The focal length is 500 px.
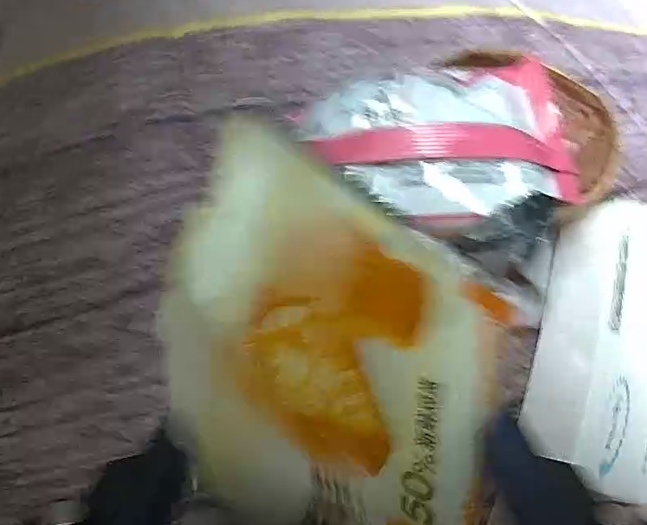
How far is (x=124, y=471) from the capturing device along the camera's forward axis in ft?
0.264

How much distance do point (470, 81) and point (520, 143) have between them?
1.25 inches

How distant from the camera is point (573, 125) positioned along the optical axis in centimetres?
20.1

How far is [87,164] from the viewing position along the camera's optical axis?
20.7 centimetres

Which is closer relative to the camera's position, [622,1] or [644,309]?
[644,309]

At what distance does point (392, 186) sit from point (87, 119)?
16.1 cm

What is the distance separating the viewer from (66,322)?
0.538 feet

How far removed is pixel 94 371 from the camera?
6.10 inches

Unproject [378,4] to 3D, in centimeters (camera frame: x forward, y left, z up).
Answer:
(30.7, -3.6, 17.7)

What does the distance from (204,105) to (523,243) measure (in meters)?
0.162

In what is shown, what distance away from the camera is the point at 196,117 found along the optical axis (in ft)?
0.741

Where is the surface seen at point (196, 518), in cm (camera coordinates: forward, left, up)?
(13.1, 3.8, -7.6)

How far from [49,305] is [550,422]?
183 mm

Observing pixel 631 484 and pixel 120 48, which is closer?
pixel 631 484

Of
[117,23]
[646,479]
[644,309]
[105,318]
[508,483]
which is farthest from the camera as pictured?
[117,23]

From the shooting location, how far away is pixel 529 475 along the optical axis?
0.276ft

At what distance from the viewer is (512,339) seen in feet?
0.564
